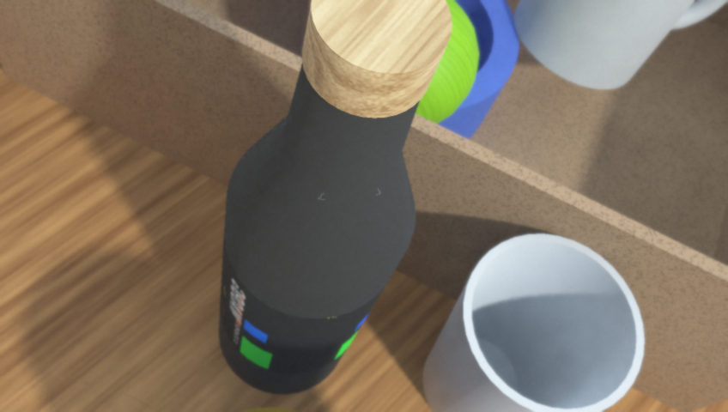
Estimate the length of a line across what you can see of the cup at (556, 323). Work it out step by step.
True size ≈ 7.3 cm
Opposite edges: (445, 323), (641, 323)
Apparent size = 641 − 445 = 196 px
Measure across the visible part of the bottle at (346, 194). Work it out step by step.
True size ≈ 5.6 cm
Opposite edges: (232, 173), (415, 207)
Apparent size = √((415 − 232)² + (207 − 173)²) = 186 px
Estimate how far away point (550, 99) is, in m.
0.452
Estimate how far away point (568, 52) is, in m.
0.383
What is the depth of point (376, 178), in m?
0.201
